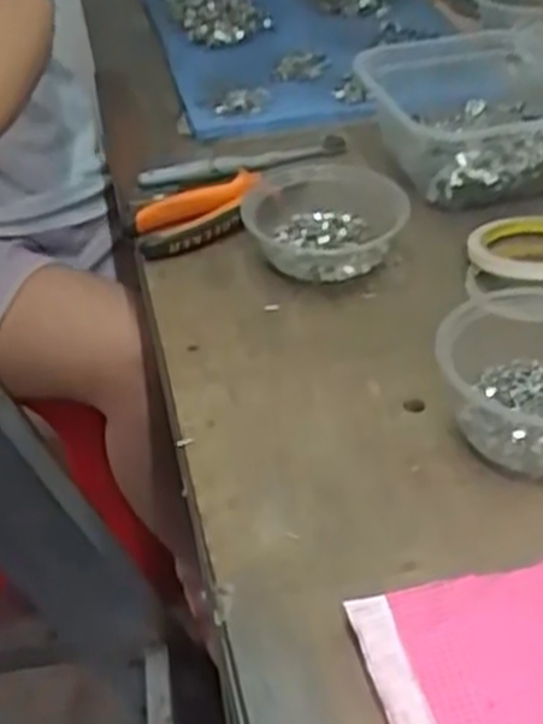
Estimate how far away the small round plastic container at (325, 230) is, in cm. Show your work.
Edge pixels: (240, 217), (409, 217)
Physical span ≈ 12.3 cm
Apparent span = 409 - 240 = 169 px
Focal length ≈ 950 px
Distance = focal length · physical span / apparent span = 950 · 12.3 / 169 = 69.1 cm
